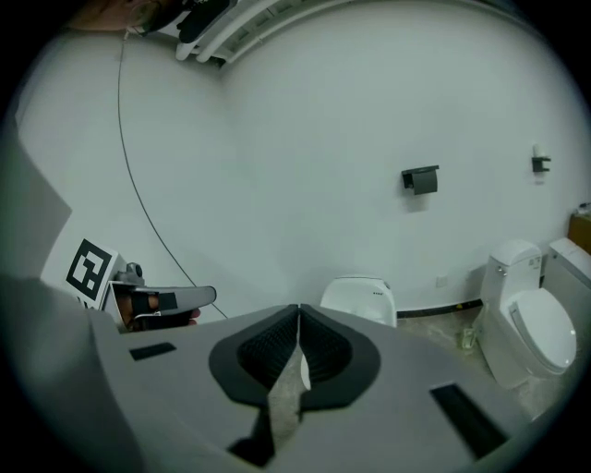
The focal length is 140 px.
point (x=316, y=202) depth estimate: 90.3 cm
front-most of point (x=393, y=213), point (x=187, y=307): point (x=187, y=307)
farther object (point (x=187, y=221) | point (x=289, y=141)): point (x=289, y=141)
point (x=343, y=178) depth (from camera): 77.6 cm
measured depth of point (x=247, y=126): 87.2 cm
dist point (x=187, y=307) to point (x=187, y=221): 69.5 cm
